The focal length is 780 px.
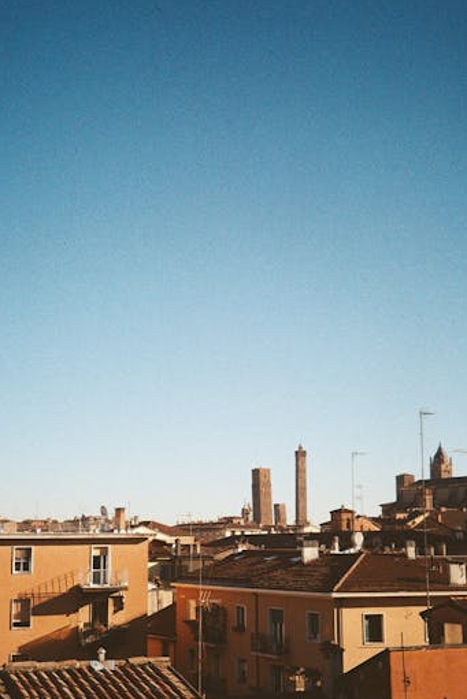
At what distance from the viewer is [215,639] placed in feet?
116

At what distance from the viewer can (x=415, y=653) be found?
1998 cm

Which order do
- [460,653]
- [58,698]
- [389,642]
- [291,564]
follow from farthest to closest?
[291,564]
[389,642]
[460,653]
[58,698]

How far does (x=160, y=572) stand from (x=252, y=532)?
30.6 meters

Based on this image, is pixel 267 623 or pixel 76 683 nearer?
pixel 76 683

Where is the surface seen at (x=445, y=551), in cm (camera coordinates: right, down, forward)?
(1096, 1053, 3999)

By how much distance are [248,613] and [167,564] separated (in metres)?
14.2

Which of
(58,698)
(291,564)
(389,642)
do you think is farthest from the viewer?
(291,564)

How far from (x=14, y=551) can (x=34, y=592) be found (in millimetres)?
2043

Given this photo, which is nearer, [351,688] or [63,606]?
[351,688]

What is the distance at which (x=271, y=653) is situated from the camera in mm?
31427

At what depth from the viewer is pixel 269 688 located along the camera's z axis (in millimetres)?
31453

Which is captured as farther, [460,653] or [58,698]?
[460,653]

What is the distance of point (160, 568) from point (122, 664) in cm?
3612

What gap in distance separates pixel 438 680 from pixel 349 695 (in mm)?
3604

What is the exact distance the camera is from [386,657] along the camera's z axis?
20.0 metres

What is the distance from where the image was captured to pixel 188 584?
38524mm

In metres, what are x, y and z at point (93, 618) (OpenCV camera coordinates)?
(-6.33, 12.27, 34.20)

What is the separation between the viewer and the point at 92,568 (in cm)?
3494

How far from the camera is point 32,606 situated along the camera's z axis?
109ft

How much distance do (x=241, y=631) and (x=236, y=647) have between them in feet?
3.01

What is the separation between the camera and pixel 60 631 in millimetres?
33338

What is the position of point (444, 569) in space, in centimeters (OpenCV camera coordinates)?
(887, 933, 3253)
